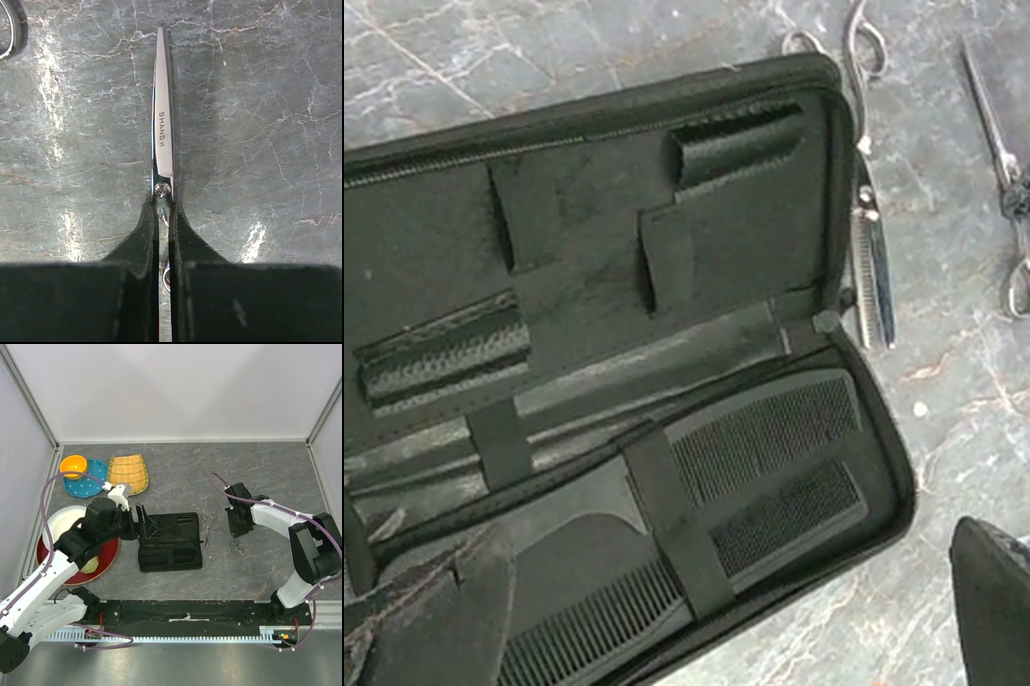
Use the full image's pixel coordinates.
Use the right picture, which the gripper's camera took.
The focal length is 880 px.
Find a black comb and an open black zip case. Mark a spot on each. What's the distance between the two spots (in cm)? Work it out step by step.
Black comb: at (756, 439), depth ≈ 35.7 cm
Open black zip case: at (575, 322), depth ≈ 31.3 cm
Difference in the image plane ≈ 7.7 cm
Depth difference = 35.7 - 31.3 = 4.4 cm
Straight-line distance = sqrt(difference in the image plane^2 + depth difference^2) = sqrt(7.7^2 + 4.4^2) = 8.9 cm
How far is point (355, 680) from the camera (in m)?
0.09
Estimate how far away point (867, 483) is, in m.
0.37
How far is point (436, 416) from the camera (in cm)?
29.3
